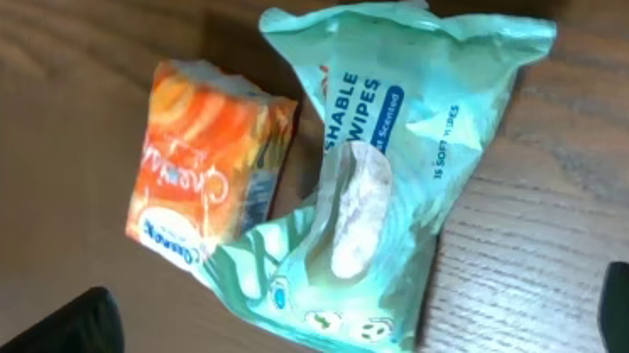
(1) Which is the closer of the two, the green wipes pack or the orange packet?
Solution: the green wipes pack
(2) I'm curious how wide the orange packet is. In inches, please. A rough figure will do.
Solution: 2 in wide.
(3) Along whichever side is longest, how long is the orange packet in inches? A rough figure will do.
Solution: It measures roughly 3 in.
